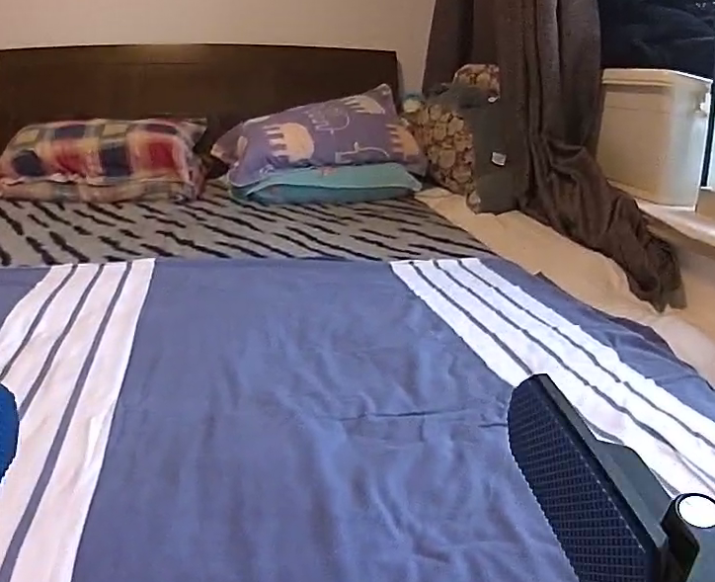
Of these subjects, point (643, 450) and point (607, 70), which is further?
point (607, 70)

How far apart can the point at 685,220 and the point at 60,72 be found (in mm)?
1944

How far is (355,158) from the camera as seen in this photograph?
179.9 cm

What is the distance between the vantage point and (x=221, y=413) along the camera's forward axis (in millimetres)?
587

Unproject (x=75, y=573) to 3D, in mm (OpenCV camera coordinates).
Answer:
(-179, 197, 347)

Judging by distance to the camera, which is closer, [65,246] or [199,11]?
[65,246]

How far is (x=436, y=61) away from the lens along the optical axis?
6.912ft

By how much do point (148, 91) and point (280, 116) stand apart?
50.1 cm

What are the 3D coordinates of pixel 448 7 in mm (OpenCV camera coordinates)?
(359, -1006, 2022)

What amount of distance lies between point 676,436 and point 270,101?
5.799ft

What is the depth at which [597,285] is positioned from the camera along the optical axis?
1165 mm

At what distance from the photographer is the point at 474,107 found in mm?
1772

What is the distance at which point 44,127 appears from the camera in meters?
1.654

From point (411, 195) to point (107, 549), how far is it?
160.3 centimetres

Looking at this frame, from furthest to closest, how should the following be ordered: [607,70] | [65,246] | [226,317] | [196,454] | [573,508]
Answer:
1. [607,70]
2. [65,246]
3. [226,317]
4. [196,454]
5. [573,508]

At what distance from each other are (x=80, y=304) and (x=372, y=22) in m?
1.638

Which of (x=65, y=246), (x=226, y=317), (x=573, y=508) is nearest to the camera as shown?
(x=573, y=508)

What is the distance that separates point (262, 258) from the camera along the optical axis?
1.142 meters

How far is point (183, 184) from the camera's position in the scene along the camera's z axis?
5.416 feet

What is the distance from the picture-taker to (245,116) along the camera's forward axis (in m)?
1.996

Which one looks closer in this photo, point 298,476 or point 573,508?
point 573,508

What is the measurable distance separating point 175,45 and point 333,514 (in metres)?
1.876

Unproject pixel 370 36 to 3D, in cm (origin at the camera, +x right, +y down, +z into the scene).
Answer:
(6.8, -91.3, 207.0)
